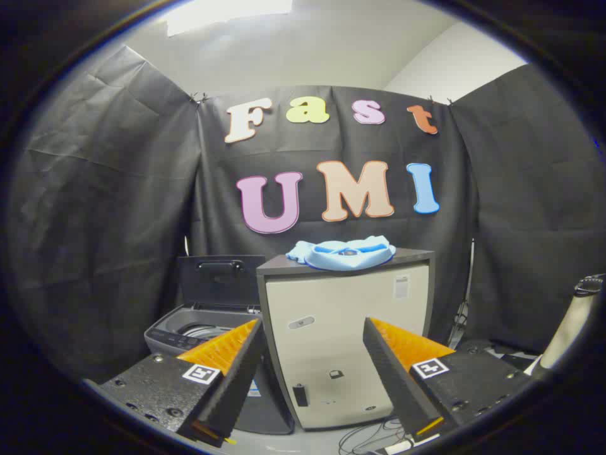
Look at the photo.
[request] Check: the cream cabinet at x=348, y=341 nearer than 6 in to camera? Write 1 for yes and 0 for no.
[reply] 0
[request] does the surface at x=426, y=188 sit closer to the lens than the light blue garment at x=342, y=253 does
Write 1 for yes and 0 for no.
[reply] 0
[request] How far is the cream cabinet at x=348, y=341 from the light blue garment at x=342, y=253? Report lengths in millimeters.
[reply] 214
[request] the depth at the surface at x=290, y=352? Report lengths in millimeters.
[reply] 359
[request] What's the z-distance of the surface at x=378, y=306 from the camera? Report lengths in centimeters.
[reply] 35.9
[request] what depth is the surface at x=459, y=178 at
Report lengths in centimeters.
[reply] 80.7
